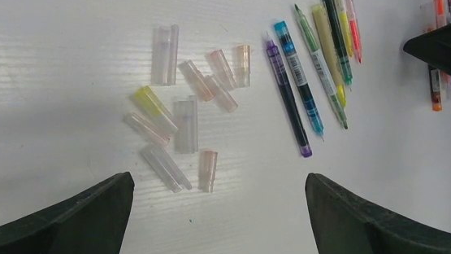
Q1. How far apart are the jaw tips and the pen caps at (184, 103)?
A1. 0.11 meters away.

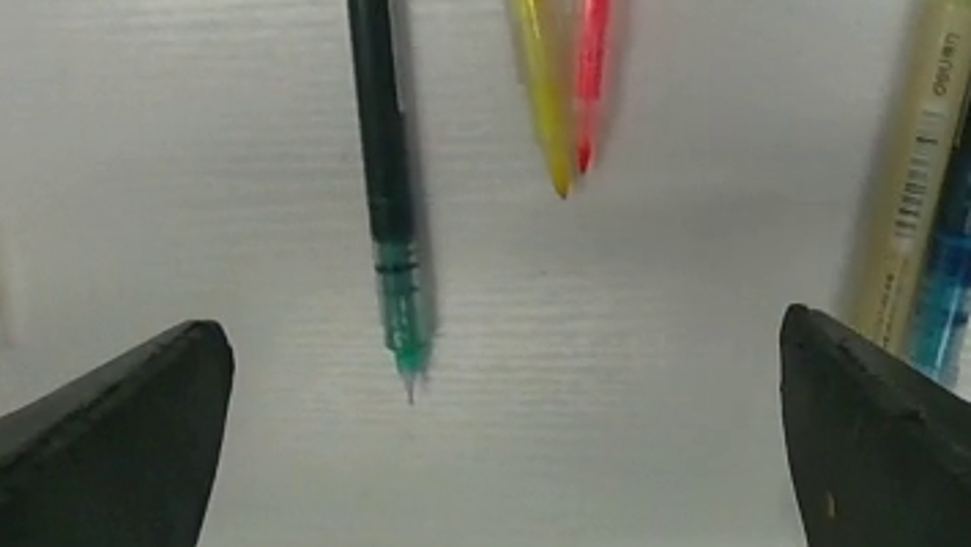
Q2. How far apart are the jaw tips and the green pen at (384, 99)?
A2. 0.09 meters away.

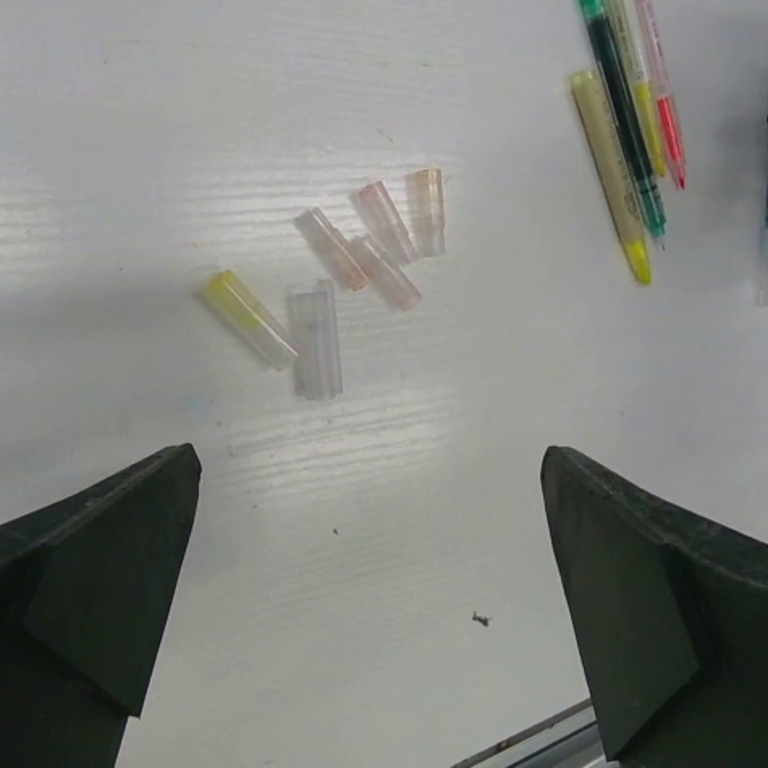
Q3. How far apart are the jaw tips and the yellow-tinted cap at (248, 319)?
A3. 0.10 meters away.

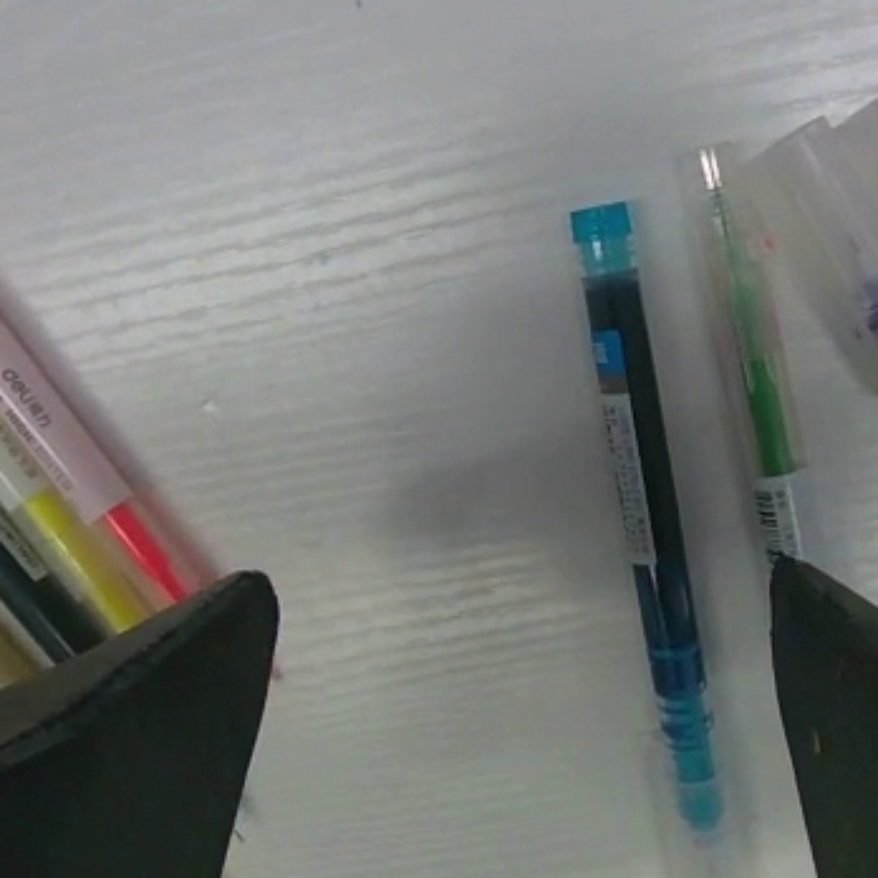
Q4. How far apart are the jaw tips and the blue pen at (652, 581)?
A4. 0.03 meters away.

